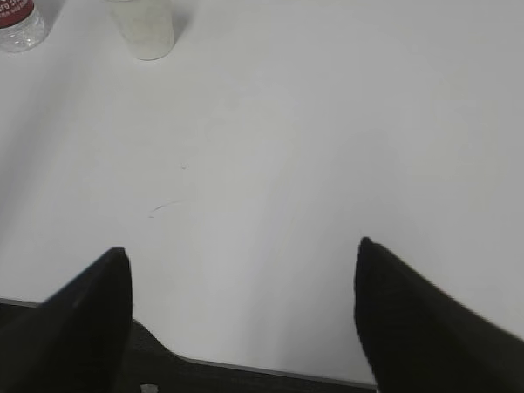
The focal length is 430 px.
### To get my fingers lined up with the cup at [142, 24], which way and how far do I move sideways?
left: 3.8 inches

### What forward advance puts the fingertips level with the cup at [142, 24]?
14.9 inches

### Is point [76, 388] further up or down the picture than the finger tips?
down

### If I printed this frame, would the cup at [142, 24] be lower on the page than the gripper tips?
no

